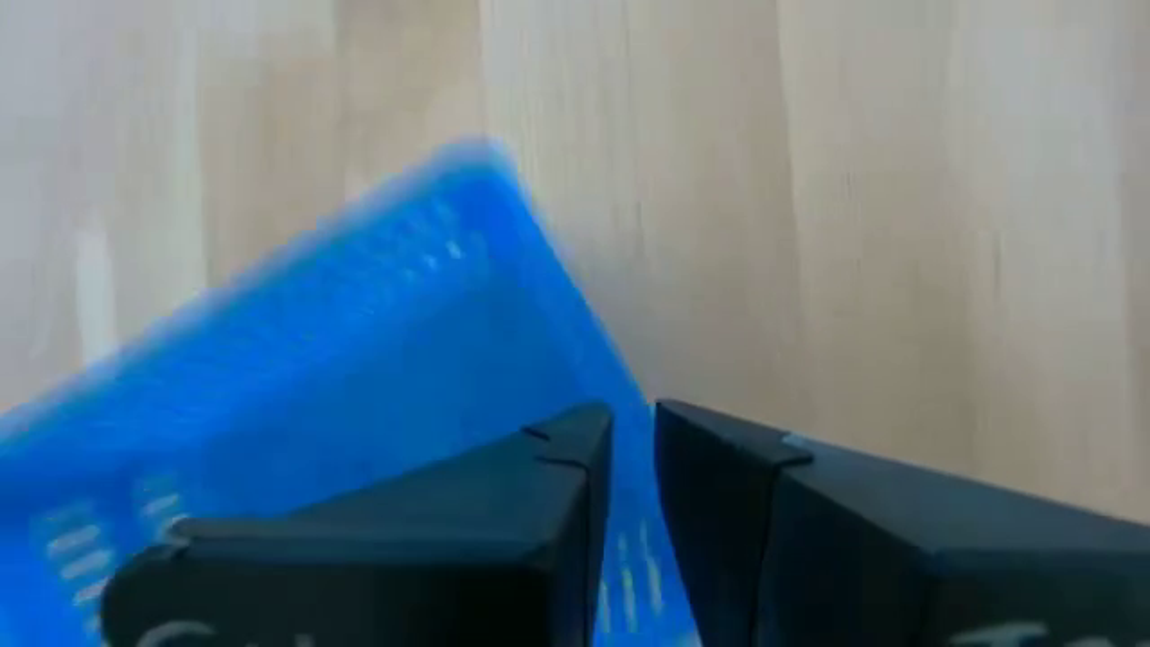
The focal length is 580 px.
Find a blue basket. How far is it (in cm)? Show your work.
Position in the image: (405, 340)
Edges: (52, 396), (639, 395)
Size in pixels = √((639 − 52)² + (396 − 395)²) = 587 px
Actual size ≈ 19.9 cm
Distance from the camera = focal length × actual size ÷ size in pixels = 580 × 19.9 ÷ 587 = 19.7 cm
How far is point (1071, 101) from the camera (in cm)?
17.2
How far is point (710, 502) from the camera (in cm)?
7.7
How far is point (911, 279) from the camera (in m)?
0.174
